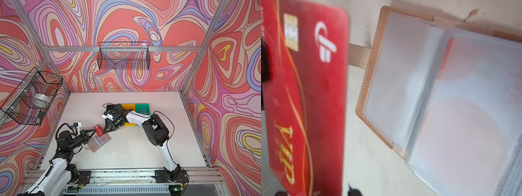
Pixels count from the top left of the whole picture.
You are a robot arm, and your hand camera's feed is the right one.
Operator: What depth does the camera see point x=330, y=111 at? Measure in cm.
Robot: 7.4
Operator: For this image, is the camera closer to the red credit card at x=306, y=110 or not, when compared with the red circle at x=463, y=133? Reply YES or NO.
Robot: YES
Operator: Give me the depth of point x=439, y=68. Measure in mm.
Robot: 180
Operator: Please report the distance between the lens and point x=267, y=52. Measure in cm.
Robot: 9.0
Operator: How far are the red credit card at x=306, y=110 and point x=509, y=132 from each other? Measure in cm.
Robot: 11.1
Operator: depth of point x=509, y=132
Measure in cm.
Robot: 15.2
